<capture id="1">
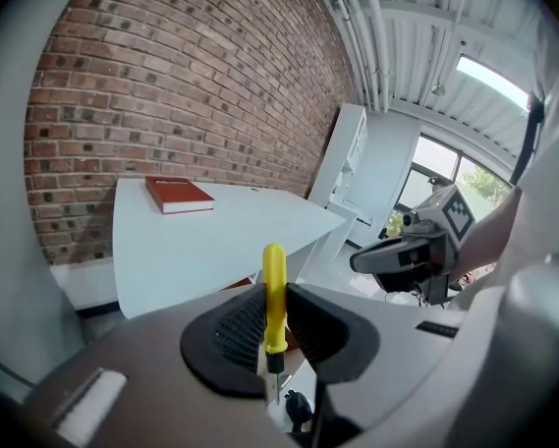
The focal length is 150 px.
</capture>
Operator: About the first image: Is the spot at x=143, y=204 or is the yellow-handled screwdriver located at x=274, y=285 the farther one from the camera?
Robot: the spot at x=143, y=204
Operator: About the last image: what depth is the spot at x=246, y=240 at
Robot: 40 cm
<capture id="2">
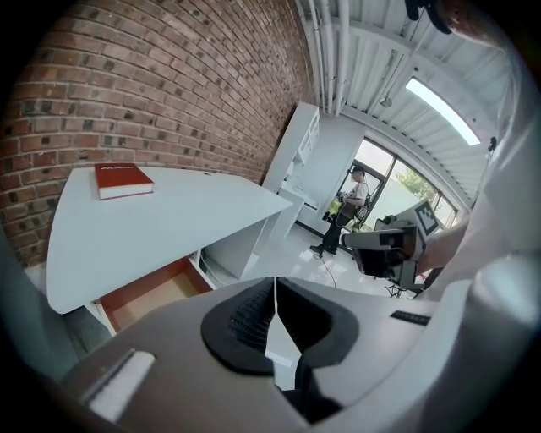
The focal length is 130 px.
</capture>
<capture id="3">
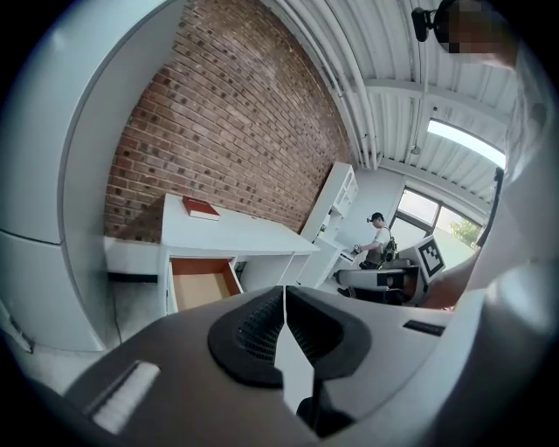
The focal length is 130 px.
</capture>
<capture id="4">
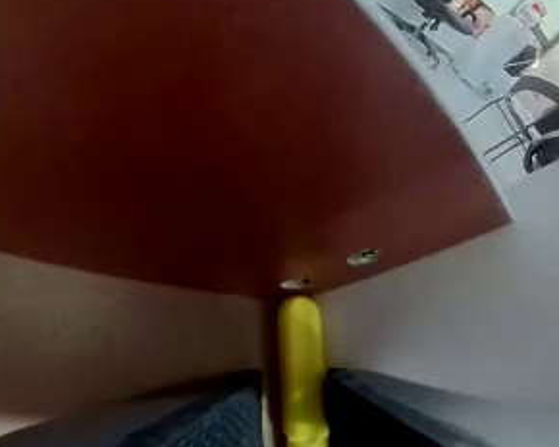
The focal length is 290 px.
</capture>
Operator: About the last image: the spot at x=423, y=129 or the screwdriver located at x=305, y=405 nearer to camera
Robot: the spot at x=423, y=129
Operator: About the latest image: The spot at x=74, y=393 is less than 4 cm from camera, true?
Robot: nope
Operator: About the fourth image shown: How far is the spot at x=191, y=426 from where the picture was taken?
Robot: 6 cm
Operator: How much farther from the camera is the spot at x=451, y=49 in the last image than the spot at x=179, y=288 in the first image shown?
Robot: 209 cm
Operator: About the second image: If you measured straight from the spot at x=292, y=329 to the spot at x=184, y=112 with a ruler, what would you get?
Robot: 91 cm
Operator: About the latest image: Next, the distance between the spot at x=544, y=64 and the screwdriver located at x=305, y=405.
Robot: 356 cm
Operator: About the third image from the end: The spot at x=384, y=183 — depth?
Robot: 237 cm
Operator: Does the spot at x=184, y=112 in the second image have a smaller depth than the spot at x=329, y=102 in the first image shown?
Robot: yep
